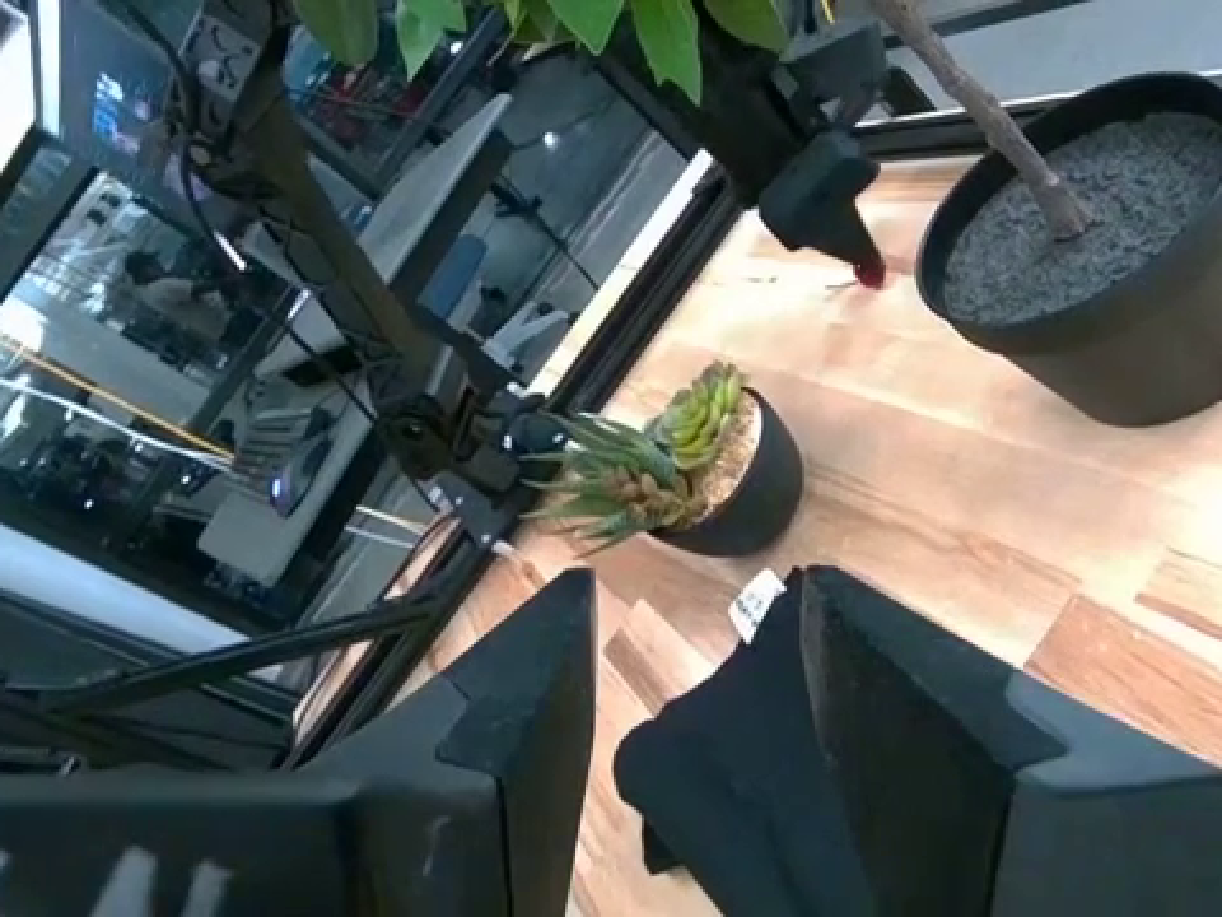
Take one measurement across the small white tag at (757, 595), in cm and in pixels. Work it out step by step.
True size: about 3.7 cm
Endpoints: (736, 630), (772, 574)
Apparent size = sqrt((772 - 736)^2 + (630 - 574)^2) = 67 px
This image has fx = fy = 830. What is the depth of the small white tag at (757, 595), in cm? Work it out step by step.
Depth = focal length * true size / apparent size = 830 * 3.7 / 67 = 45.8 cm
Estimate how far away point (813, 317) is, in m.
0.574
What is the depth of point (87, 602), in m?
3.118
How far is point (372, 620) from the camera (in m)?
0.716
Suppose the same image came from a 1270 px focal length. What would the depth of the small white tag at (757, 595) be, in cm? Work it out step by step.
Depth = focal length * true size / apparent size = 1270 * 3.7 / 67 = 70.1 cm
